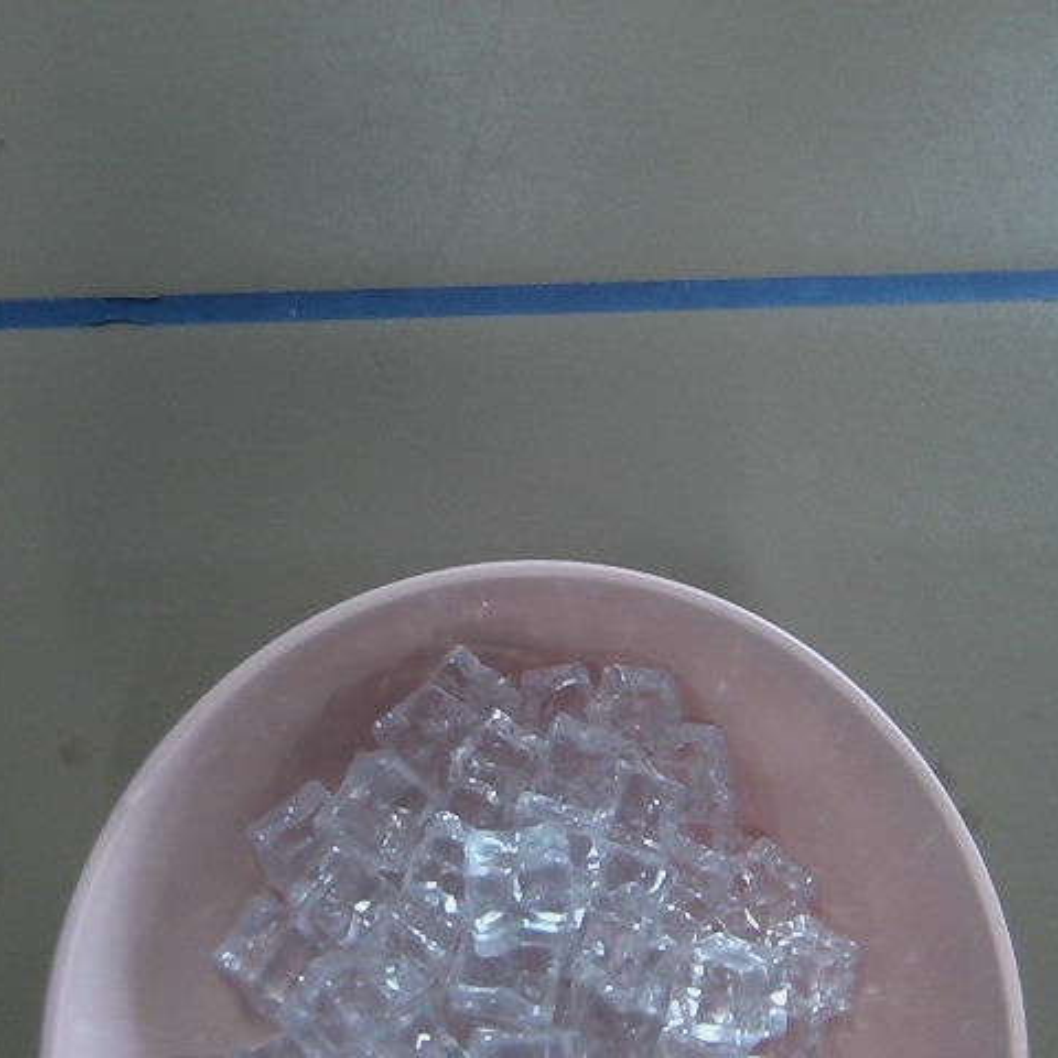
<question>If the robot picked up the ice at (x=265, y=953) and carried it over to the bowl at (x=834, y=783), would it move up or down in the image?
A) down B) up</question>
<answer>B) up</answer>
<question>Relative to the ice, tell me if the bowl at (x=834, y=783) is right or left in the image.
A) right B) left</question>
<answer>A) right</answer>
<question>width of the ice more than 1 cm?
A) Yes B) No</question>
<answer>A) Yes</answer>
